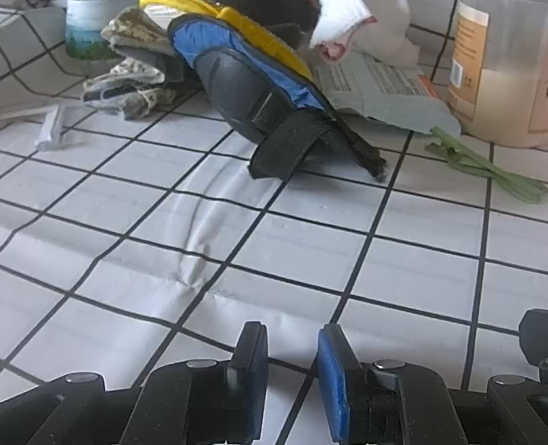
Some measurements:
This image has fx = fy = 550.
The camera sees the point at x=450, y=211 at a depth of 11 in.
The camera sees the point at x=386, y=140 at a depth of 13 in.
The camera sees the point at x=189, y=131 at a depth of 13 in.
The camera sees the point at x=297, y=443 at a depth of 6 in.
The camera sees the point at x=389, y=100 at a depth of 14 in.
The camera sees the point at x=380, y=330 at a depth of 8 in.
